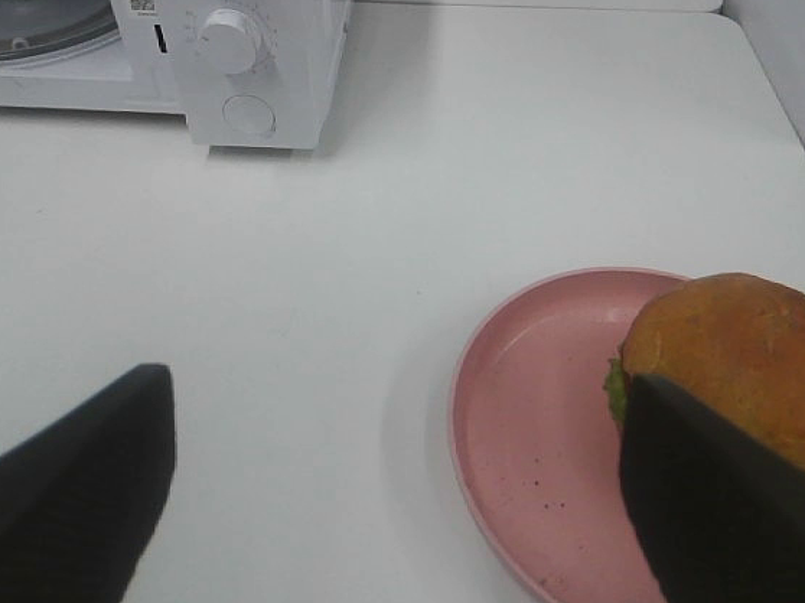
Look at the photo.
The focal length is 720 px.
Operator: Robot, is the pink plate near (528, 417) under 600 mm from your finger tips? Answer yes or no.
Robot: yes
